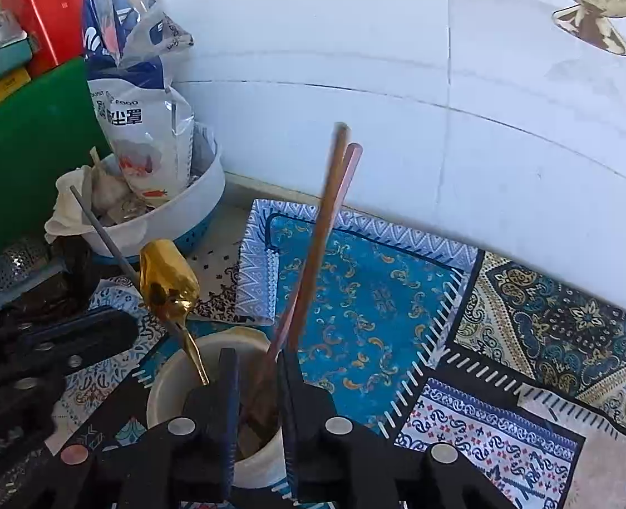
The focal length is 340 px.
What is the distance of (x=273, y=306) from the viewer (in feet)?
1.023

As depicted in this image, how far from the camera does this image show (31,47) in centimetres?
27.1

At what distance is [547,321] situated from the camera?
0.838 ft

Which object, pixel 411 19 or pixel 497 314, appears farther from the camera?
pixel 497 314

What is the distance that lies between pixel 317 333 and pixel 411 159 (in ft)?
0.552

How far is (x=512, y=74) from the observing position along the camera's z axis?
0.174m

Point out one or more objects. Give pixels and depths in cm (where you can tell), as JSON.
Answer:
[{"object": "pink chopstick", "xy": [346, 181]}, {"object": "white cup", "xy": [163, 398], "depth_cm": 17.4}, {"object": "brown chopstick", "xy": [317, 248]}, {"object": "patterned cloth", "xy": [374, 298], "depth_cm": 31.8}]

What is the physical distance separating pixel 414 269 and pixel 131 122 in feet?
0.951

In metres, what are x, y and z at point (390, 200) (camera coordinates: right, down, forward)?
(0.073, -0.049, 0.311)

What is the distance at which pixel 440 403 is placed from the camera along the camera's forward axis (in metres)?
0.243

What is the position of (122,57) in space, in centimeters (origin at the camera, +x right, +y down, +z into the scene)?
(-12.1, -13.7, 17.9)

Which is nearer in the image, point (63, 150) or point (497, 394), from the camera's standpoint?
point (497, 394)

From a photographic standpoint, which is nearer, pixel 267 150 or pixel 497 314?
pixel 497 314

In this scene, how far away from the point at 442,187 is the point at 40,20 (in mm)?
484

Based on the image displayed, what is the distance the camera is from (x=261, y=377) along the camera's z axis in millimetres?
186

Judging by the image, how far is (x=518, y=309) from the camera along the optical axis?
0.272m

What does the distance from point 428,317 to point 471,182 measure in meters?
0.125

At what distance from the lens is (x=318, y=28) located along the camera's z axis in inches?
8.86
